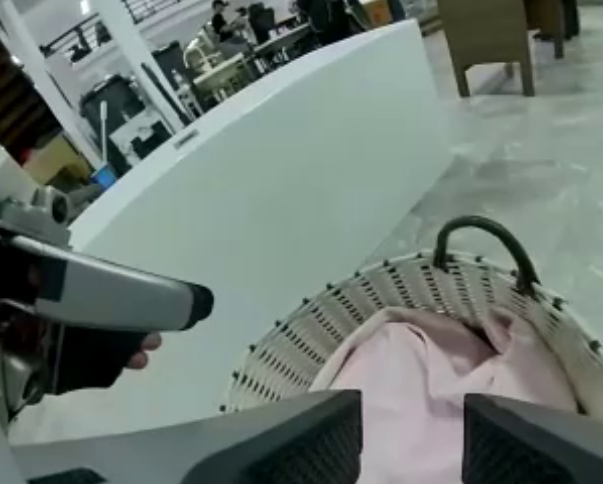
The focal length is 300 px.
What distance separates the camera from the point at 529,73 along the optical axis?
1.12 m

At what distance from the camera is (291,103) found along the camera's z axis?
0.71 metres

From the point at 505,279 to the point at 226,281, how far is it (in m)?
0.61

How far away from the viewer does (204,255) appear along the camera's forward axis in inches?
27.42

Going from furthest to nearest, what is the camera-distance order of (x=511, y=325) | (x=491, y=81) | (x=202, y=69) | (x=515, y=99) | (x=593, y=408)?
(x=202, y=69) > (x=491, y=81) > (x=515, y=99) > (x=511, y=325) > (x=593, y=408)

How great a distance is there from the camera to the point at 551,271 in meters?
0.57

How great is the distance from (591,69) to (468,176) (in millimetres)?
1282

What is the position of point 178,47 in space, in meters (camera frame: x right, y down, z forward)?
(-1.519, -2.152, 3.272)

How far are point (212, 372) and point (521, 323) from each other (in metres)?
0.71

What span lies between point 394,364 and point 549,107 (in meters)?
1.46

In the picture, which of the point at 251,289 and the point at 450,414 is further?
the point at 251,289

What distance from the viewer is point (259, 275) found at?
77.6 cm

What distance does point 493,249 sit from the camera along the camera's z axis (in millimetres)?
715

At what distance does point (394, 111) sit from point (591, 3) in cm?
450.2

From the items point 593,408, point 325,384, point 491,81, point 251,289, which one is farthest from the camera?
point 491,81

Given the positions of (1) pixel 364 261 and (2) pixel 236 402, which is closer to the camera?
(2) pixel 236 402

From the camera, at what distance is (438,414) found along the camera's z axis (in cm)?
26.2

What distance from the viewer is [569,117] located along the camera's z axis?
2.991 feet

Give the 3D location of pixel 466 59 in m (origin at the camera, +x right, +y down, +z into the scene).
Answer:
(0.828, -1.019, 1.342)

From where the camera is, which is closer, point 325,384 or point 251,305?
point 325,384

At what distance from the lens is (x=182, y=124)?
126.5 centimetres

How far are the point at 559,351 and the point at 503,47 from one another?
1.60m

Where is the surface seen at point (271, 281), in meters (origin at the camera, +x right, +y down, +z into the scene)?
(-0.078, 0.099, 0.798)
